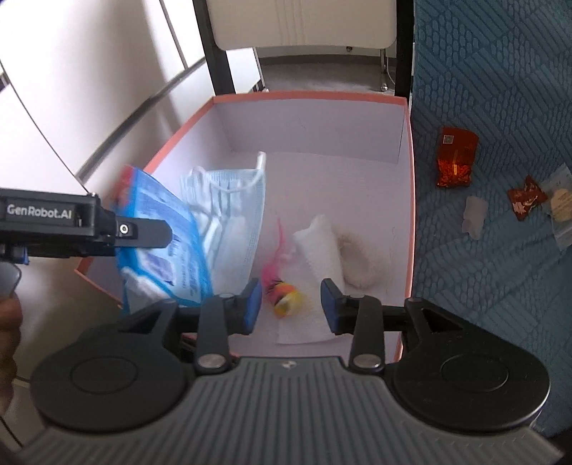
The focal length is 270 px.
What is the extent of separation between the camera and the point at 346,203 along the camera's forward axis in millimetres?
351

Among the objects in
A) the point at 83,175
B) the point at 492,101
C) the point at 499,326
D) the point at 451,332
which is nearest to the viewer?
the point at 451,332

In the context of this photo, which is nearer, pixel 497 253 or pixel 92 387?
pixel 92 387

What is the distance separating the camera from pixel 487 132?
0.889 feet

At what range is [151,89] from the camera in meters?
0.44

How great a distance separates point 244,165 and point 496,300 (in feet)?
1.40

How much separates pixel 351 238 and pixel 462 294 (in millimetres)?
151

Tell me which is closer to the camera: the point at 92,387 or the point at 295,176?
the point at 92,387

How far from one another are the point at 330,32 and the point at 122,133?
400mm

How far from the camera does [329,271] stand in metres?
0.25

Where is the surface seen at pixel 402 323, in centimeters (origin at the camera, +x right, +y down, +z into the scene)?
(4.1, 3.7, 8.4)

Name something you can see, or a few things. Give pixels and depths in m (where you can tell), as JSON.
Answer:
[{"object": "orange-rimmed box", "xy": [411, 214], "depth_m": 0.191}, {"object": "feathered toy", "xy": [282, 297]}]

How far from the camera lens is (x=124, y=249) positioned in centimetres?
14.7

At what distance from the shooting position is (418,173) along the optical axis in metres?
0.36

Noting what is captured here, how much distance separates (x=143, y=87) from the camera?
416mm

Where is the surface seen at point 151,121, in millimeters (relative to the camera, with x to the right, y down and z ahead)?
(-289, -209, 462)

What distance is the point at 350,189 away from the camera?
1.198 feet

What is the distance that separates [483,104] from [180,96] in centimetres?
58.9
